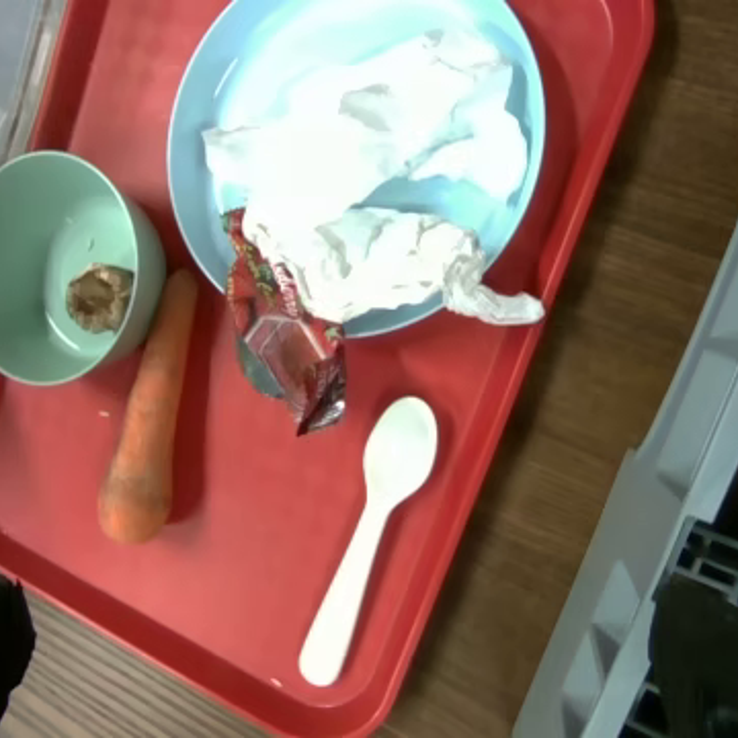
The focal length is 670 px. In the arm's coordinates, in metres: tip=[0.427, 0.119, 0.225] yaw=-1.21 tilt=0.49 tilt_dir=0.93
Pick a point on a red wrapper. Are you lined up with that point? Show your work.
Red wrapper: at (290, 341)
Going straight down, the gripper lands at: (472, 435)
Offset right in the image ≈ -0.082 m
Offset up in the image ≈ 0.043 m
Image right, in the arm's axes = (cos(yaw), sin(yaw)) = (cos(-1.21), sin(-1.21)) = (0.353, -0.936)
Image up, in the arm's axes = (-sin(yaw), cos(yaw)) = (0.936, 0.353)
Move = offset right × image right + offset up × image up = -0.082 × (0.353, -0.936) + 0.043 × (0.936, 0.353) = (0.011, 0.092) m
Target = tip + move = (0.427, 0.119) + (0.011, 0.092) = (0.438, 0.211) m
Distance to move = √(0.011² + 0.092²) = 0.093 m
Lined up (within 0.02 m)? 0.093 ≥ 0.02, so no
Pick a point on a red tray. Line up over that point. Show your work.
Red tray: at (203, 595)
Going straight down, the gripper lands at: (472, 435)
Offset right in the image ≈ -0.146 m
Offset up in the image ≈ -0.096 m
Image right, in the arm's axes = (cos(yaw), sin(yaw)) = (cos(-1.21), sin(-1.21)) = (0.353, -0.936)
Image up, in the arm's axes = (-sin(yaw), cos(yaw)) = (0.936, 0.353)
Move = offset right × image right + offset up × image up = -0.146 × (0.353, -0.936) + (-0.096) × (0.936, 0.353) = (-0.141, 0.103) m
Target = tip + move = (0.427, 0.119) + (-0.141, 0.103) = (0.286, 0.222) m
Distance to move = √((-0.141)² + 0.103²) = 0.175 m
Lined up before the move (within 0.02 m)? 0.175 ≥ 0.02, so no
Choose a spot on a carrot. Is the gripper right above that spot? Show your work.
Carrot: at (140, 482)
Going straight down, the gripper lands at: (472, 435)
Offset right in the image ≈ -0.165 m
Offset up in the image ≈ -0.029 m
Image right, in the arm's axes = (cos(yaw), sin(yaw)) = (cos(-1.21), sin(-1.21)) = (0.353, -0.936)
Image up, in the arm's axes = (-sin(yaw), cos(yaw)) = (0.936, 0.353)
Move = offset right × image right + offset up × image up = -0.165 × (0.353, -0.936) + (-0.029) × (0.936, 0.353) = (-0.085, 0.144) m
Target = tip + move = (0.427, 0.119) + (-0.085, 0.144) = (0.342, 0.263) m
Distance to move = √((-0.085)² + 0.144²) = 0.167 m
Lined up (within 0.02 m)? 0.167 ≥ 0.02, so no
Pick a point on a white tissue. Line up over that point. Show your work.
White tissue: at (394, 115)
Going straight down, the gripper lands at: (472, 435)
Offset right in the image ≈ -0.032 m
Offset up in the image ≈ 0.139 m
Image right, in the arm's axes = (cos(yaw), sin(yaw)) = (cos(-1.21), sin(-1.21)) = (0.353, -0.936)
Image up, in the arm's axes = (-sin(yaw), cos(yaw)) = (0.936, 0.353)
Move = offset right × image right + offset up × image up = -0.032 × (0.353, -0.936) + 0.139 × (0.936, 0.353) = (0.119, 0.079) m
Target = tip + move = (0.427, 0.119) + (0.119, 0.079) = (0.546, 0.198) m
Distance to move = √(0.119² + 0.079²) = 0.143 m
Lined up before the move (within 0.02 m)? 0.143 ≥ 0.02, so no
